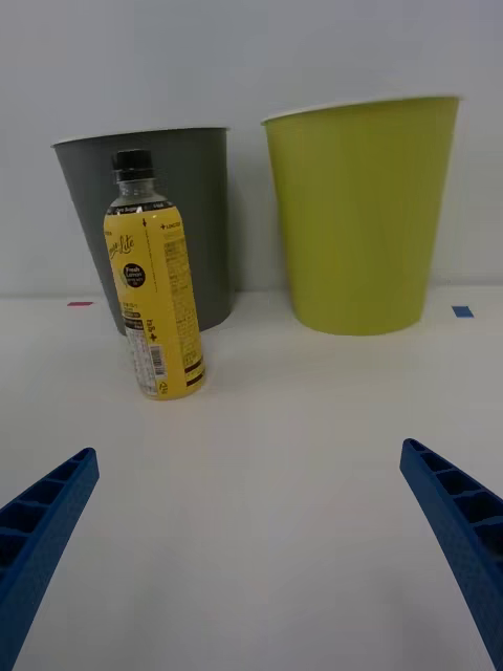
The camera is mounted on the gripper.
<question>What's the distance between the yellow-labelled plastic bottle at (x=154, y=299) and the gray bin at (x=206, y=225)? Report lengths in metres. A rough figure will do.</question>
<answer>around 0.17 meters</answer>
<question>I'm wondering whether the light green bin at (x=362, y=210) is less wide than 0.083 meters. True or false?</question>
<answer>false</answer>
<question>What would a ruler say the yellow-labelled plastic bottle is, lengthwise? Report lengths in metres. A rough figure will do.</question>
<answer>around 0.20 meters</answer>
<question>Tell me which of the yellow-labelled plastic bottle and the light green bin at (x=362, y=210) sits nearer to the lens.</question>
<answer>the yellow-labelled plastic bottle</answer>
